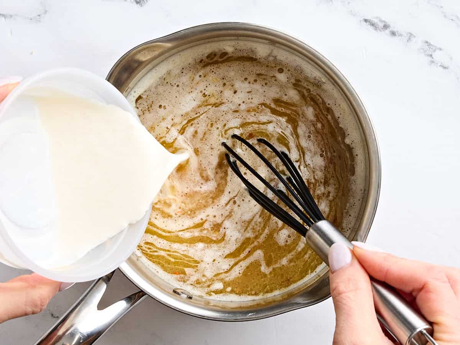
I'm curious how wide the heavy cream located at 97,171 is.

82 mm

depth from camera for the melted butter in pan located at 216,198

451 mm

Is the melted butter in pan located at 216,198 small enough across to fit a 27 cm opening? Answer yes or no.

Yes

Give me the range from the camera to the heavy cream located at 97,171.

362 mm

